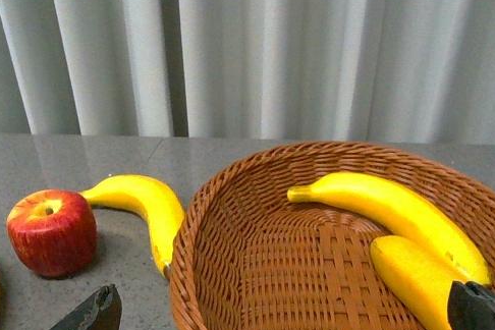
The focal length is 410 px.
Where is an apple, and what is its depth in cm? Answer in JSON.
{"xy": [51, 223], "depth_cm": 32.5}
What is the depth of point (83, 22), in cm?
57.9
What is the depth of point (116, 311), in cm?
9.9
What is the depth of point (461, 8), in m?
0.537
